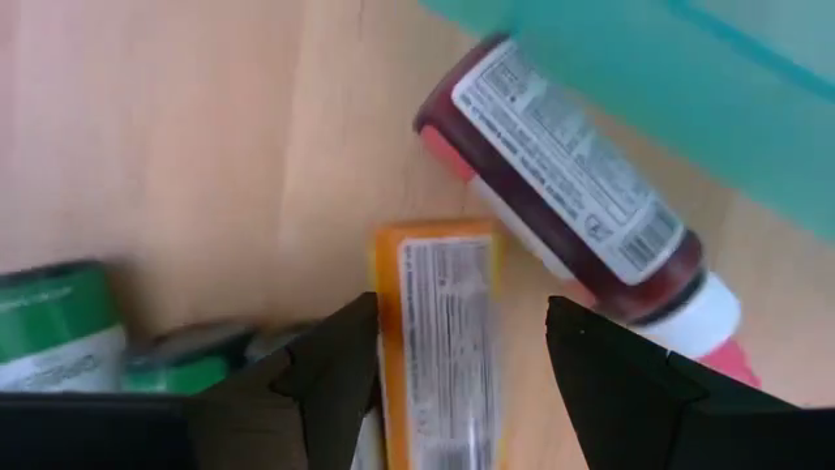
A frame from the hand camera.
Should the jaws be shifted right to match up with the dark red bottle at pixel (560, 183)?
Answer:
yes
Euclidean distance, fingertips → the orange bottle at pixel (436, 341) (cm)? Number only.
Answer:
1.1
